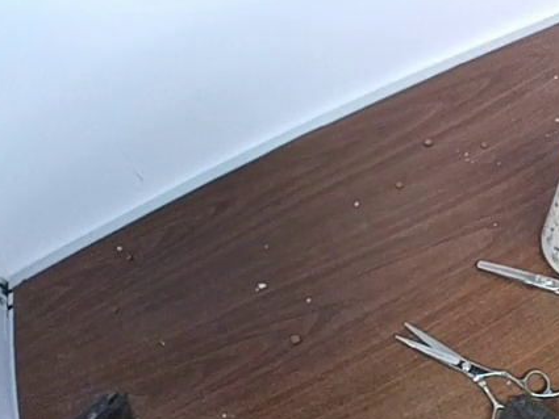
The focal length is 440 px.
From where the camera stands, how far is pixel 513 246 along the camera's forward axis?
403mm

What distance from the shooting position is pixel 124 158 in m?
0.540

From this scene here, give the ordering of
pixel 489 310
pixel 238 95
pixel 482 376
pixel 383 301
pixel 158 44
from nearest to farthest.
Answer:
pixel 482 376 < pixel 489 310 < pixel 383 301 < pixel 158 44 < pixel 238 95

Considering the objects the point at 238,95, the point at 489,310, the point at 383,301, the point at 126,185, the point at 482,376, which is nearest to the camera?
the point at 482,376

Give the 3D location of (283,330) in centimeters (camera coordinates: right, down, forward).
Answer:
(0.3, 12.1, 43.1)

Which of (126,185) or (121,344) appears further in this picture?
(126,185)

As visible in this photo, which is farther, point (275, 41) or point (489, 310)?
point (275, 41)

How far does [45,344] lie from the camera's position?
508 millimetres

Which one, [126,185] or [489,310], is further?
[126,185]

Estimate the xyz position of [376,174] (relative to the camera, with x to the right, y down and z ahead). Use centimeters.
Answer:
(11.3, -4.1, 50.6)

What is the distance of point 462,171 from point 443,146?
43 mm

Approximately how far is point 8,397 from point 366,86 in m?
0.644

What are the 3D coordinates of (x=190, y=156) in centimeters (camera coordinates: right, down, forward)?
(-11.8, -6.9, 57.3)

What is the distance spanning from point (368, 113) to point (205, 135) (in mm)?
215

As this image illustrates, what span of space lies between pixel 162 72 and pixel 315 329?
1.064ft

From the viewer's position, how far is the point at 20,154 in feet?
1.574

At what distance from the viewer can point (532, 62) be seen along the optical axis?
0.534 m

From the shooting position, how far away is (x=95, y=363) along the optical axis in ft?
1.545

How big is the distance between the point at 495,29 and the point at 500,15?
25mm

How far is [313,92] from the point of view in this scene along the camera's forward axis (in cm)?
56.4

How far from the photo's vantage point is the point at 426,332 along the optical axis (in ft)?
1.263

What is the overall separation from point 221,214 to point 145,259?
11.2 centimetres

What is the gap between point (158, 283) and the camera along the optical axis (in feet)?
1.671
